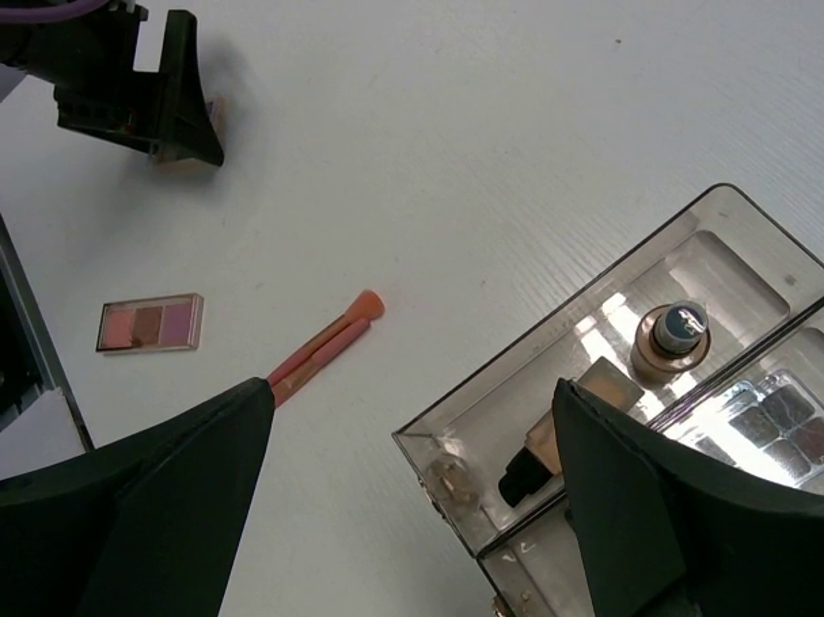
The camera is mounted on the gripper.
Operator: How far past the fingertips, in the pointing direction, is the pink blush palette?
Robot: 208 millimeters
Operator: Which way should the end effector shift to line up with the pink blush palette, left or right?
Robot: Left
